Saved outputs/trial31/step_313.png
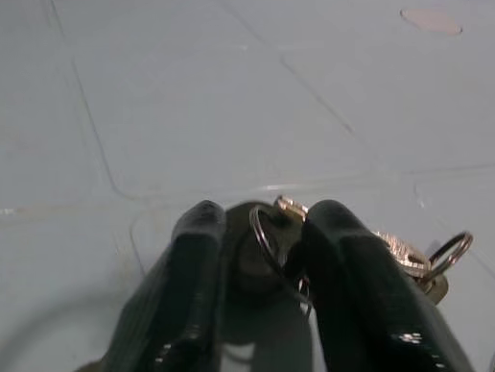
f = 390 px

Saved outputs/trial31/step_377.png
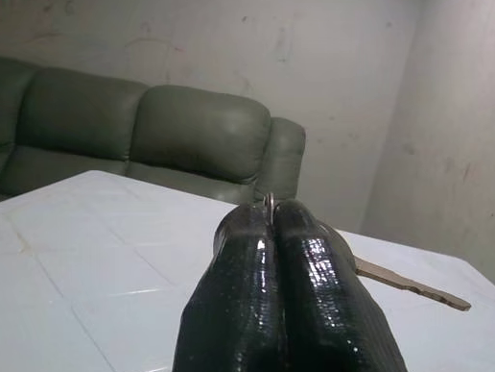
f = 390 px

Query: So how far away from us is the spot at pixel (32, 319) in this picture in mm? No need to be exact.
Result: approx. 314 mm
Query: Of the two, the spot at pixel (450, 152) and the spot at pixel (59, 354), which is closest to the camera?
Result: the spot at pixel (59, 354)
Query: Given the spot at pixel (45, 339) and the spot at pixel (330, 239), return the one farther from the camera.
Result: the spot at pixel (45, 339)
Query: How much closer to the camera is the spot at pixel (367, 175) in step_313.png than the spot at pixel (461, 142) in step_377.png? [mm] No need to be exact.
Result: 894 mm
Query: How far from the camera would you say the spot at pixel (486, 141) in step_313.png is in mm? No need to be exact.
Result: approx. 193 mm
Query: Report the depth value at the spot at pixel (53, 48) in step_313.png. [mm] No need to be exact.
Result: approx. 191 mm
